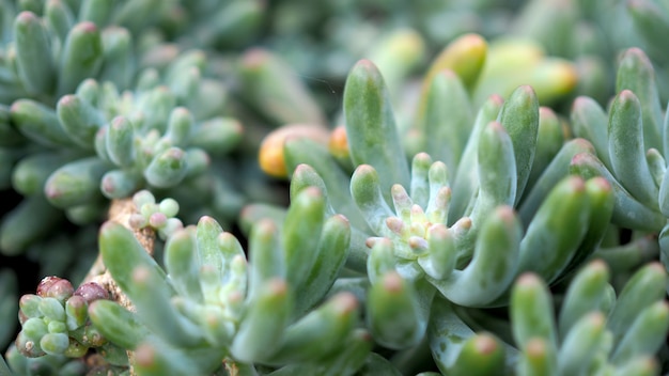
**Question:** How far does the cluster of small buds @ x=59, y=319 lie from the point of view of this shot? A rough figure will do. Reply in plain English.
**Answer:** The cluster of small buds @ x=59, y=319 sits 18 cm from the camera.

**Question:** How much distance separates the camera from the rosette of leaves @ x=448, y=210? A rough figure will do. Reply in plain English.
**Answer:** The camera sees the rosette of leaves @ x=448, y=210 at a depth of 19 cm.

**Question:** Measure how far the rosette of leaves @ x=448, y=210 and the cluster of small buds @ x=59, y=319 are from each other. A rough figure will do. Reply in plain English.
**Answer:** Taking depth into account, the rosette of leaves @ x=448, y=210 and the cluster of small buds @ x=59, y=319 are 7 cm apart.

**Question:** will need to grip the rosette of leaves @ x=448, y=210, how wide is it
A rough figure will do. Reply in plain English.
**Answer:** The estimated width of the rosette of leaves @ x=448, y=210 is 6 cm.

